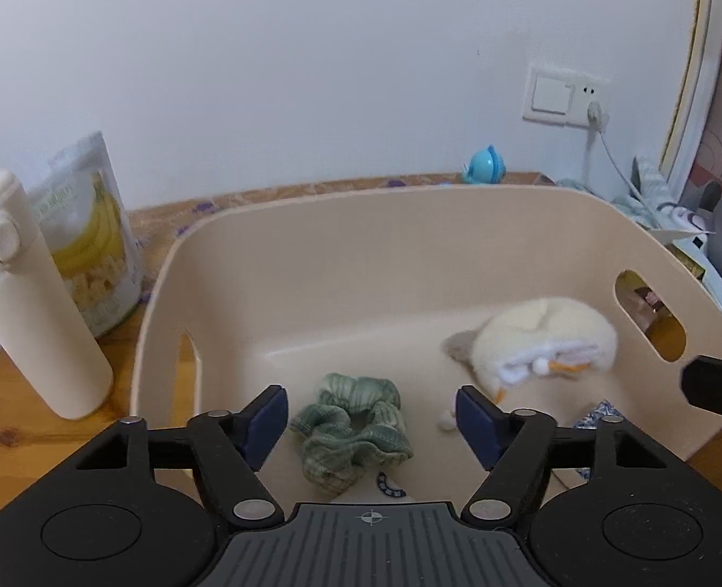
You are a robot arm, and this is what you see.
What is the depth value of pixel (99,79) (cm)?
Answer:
34.7cm
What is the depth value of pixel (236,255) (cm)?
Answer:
23.6cm
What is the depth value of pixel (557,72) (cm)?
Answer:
46.9cm
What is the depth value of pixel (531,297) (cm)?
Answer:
31.2cm
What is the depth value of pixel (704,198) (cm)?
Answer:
46.2cm
